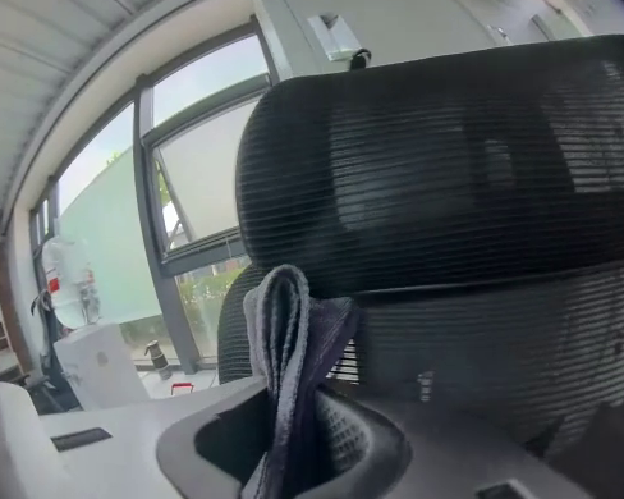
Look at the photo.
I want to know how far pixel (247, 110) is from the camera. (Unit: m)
1.027 m

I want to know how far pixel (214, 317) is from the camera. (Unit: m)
1.037 m

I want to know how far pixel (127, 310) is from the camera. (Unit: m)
1.045 m

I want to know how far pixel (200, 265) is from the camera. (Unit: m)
0.961 m

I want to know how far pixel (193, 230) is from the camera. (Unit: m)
1.092 m

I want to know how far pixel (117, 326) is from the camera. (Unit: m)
0.640 m

